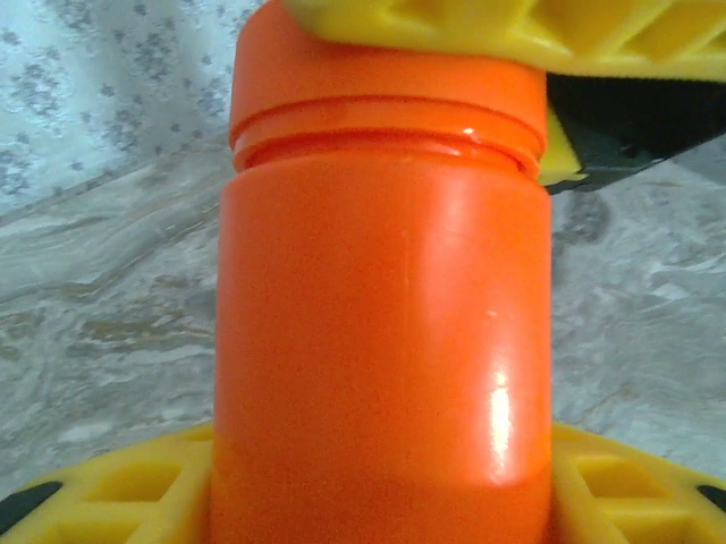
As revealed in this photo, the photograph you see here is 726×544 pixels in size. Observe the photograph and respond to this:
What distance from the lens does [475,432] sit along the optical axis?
2.16 inches

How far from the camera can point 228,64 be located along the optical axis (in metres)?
0.54

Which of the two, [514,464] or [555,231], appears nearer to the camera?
[514,464]

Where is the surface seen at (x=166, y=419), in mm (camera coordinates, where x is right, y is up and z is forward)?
(-143, -104, 313)

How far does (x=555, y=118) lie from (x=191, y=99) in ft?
1.71

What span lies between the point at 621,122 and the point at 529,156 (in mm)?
59

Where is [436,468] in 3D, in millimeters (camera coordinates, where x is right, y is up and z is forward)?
(8, -24, 54)

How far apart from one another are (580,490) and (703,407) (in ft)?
1.23

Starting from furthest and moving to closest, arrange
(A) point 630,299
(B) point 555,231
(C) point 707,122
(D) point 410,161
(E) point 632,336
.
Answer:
(B) point 555,231
(A) point 630,299
(E) point 632,336
(C) point 707,122
(D) point 410,161

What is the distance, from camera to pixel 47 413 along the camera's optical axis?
311 millimetres

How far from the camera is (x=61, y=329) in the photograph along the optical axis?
0.36m

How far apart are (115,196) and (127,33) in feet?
0.54

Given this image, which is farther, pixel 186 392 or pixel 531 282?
pixel 186 392

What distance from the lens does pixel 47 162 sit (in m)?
0.45

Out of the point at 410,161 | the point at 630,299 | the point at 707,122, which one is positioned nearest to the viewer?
the point at 410,161

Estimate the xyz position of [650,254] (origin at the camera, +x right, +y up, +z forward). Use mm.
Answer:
(290, 19, 453)

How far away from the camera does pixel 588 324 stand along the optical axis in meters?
0.39

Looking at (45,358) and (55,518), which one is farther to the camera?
(45,358)

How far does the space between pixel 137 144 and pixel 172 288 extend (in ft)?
0.72

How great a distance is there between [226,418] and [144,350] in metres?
0.33

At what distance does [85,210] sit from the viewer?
451 mm

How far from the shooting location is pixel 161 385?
33.0 cm

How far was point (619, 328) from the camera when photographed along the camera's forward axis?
0.39 m
